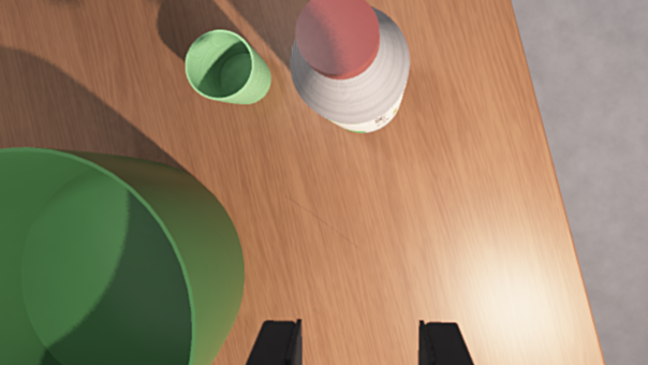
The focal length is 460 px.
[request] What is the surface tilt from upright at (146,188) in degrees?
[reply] 2
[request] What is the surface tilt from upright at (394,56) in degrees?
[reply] 24
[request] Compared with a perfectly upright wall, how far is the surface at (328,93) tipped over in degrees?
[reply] 24
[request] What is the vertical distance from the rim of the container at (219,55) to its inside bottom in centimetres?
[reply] 5.2
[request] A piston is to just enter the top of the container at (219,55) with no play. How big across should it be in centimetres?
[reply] 4.3
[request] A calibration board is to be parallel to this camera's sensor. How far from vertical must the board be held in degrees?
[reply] 81
